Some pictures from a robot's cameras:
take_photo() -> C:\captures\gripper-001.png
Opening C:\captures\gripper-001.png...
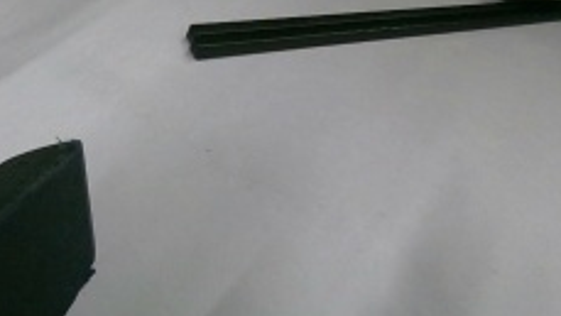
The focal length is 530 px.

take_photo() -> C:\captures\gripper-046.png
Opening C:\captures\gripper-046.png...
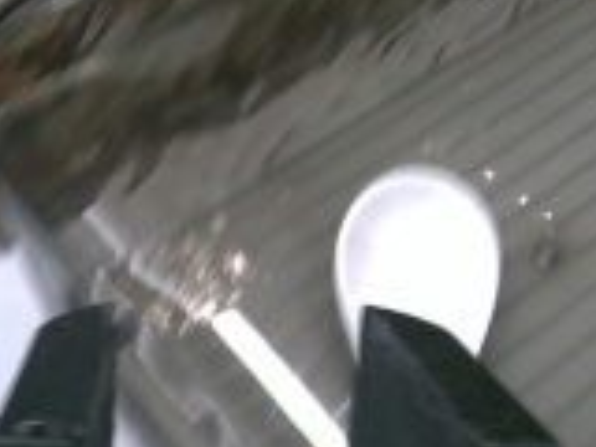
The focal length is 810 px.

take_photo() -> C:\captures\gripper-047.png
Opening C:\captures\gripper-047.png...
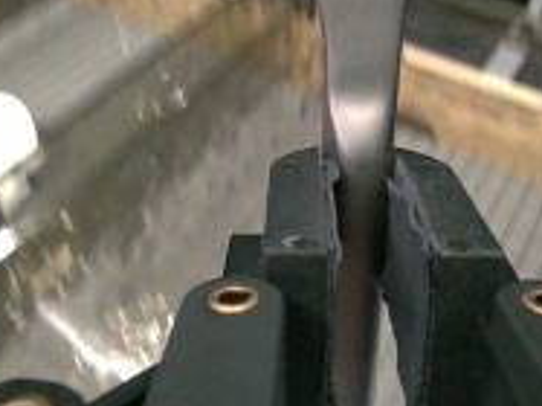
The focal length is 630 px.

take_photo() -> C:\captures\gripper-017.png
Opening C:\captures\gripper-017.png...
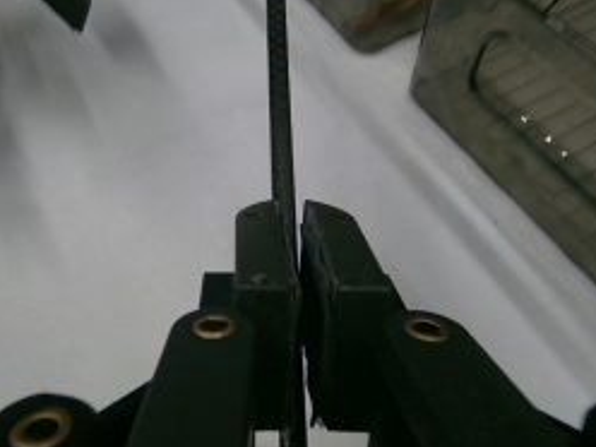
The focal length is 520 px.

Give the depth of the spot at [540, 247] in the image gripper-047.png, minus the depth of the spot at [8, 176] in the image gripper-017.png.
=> 4.9 centimetres
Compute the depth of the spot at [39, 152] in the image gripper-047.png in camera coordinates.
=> 22.0 centimetres
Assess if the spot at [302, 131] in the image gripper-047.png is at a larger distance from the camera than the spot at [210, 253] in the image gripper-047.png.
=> yes
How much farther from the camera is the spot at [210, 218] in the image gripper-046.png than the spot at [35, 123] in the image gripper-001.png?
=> 8.8 centimetres
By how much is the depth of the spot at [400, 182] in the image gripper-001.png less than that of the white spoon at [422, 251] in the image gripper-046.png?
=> 6.6 centimetres
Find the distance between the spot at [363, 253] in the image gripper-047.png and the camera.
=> 9.8 centimetres
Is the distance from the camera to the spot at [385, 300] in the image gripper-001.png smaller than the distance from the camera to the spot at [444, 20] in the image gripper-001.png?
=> yes
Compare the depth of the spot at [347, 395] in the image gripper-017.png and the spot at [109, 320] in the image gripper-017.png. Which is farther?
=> the spot at [109, 320] in the image gripper-017.png
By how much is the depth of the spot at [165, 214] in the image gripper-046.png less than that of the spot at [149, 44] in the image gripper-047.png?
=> 13.7 centimetres
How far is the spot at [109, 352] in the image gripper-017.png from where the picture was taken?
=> 19.2 centimetres
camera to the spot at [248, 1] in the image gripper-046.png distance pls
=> 20.7 centimetres
